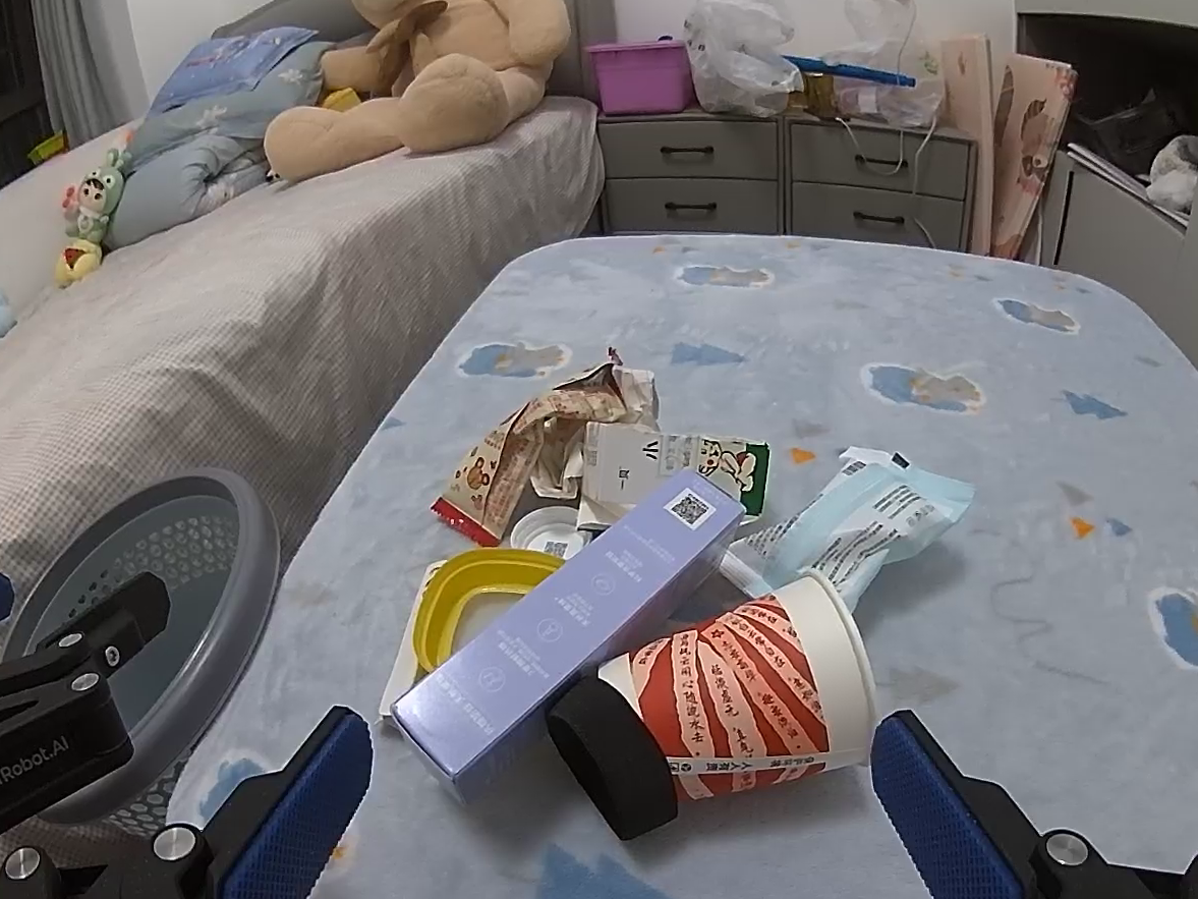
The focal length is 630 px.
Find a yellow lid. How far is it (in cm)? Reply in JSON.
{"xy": [477, 571], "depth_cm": 28.7}
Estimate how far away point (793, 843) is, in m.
0.198
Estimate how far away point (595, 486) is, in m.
0.295
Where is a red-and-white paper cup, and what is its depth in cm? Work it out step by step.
Location: (760, 695)
Endpoints: (657, 747), (865, 653)
Apparent size = √((865 − 657)² + (747 − 653)²) = 228 px
Actual size ≈ 6.8 cm
Depth = focal length × actual size ÷ apparent size = 630 × 6.8 ÷ 228 = 18.8 cm
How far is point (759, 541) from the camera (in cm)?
26.9
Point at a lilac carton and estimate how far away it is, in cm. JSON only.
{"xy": [471, 714], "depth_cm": 18.2}
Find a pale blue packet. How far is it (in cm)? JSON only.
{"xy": [885, 507], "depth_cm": 24.9}
